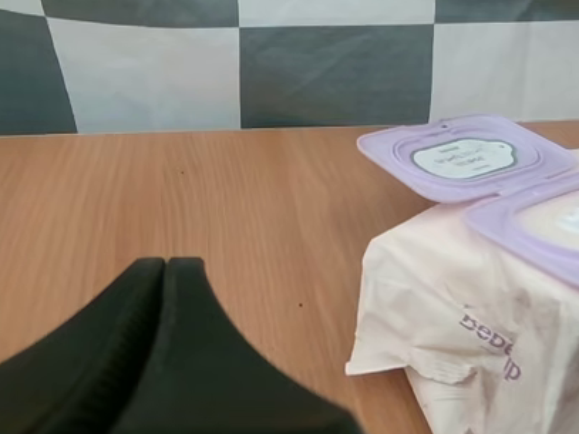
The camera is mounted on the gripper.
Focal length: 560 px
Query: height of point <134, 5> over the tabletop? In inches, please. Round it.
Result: 4
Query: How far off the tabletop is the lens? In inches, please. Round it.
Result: 8
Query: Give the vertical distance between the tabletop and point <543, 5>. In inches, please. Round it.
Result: 4
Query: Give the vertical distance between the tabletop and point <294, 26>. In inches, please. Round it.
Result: 3
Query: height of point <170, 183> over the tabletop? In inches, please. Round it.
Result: 0
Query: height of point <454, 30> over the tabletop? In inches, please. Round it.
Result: 3
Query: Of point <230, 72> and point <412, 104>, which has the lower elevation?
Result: point <412, 104>
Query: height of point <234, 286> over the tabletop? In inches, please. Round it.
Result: 0
